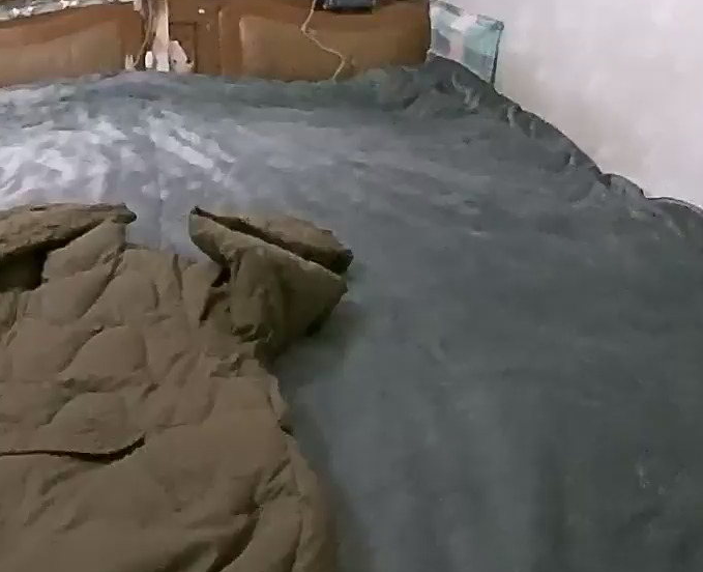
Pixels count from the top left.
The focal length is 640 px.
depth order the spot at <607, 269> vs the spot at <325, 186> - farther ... spot at <325, 186>
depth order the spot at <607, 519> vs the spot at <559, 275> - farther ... spot at <559, 275>
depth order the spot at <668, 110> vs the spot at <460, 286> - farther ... spot at <668, 110>
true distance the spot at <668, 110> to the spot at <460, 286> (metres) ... 0.788
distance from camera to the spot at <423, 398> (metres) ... 0.559
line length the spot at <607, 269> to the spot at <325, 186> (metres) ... 0.496
